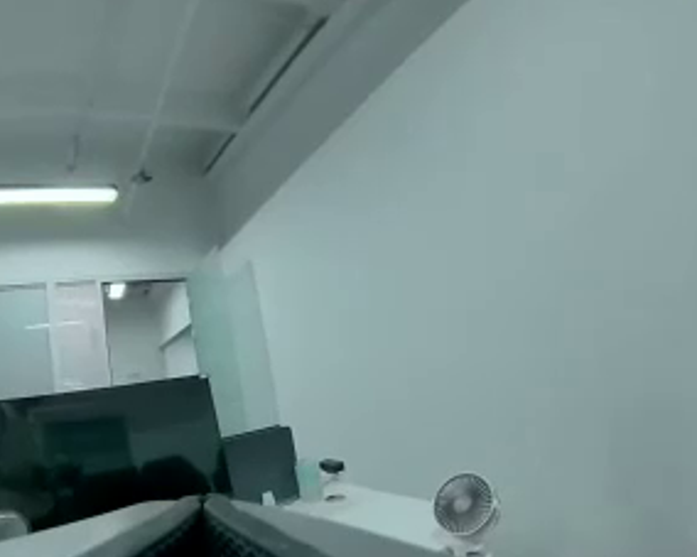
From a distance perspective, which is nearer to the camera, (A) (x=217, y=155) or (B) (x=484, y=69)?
(B) (x=484, y=69)

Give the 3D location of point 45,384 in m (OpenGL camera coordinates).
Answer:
(-2.448, -0.873, -2.278)

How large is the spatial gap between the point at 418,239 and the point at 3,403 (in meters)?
1.731

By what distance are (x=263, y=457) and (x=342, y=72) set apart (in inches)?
94.25

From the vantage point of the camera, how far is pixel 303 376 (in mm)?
2495

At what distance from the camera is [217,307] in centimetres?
295.2

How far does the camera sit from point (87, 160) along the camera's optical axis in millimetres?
2986

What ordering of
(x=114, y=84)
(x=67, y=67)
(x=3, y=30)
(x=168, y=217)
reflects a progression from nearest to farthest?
(x=3, y=30) < (x=67, y=67) < (x=114, y=84) < (x=168, y=217)

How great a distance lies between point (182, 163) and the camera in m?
3.830

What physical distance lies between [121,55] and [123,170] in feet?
4.444

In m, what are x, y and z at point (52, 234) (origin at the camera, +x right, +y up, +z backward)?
(-2.643, 0.484, -2.661)

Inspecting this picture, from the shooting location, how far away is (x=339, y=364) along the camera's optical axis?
7.306ft

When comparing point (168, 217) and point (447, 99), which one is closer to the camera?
point (447, 99)

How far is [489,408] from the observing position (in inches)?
60.57

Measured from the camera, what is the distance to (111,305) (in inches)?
128.08

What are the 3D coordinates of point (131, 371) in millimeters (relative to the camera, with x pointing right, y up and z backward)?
(-2151, -952, -3216)

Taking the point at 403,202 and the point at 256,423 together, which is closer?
the point at 403,202

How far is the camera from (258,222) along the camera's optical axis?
9.635 feet

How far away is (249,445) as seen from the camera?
3.410 ft

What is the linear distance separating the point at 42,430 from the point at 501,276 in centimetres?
162.5

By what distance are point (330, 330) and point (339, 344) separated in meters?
0.121

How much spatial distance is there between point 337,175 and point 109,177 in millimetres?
2439

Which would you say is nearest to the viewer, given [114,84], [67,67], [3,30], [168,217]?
[3,30]
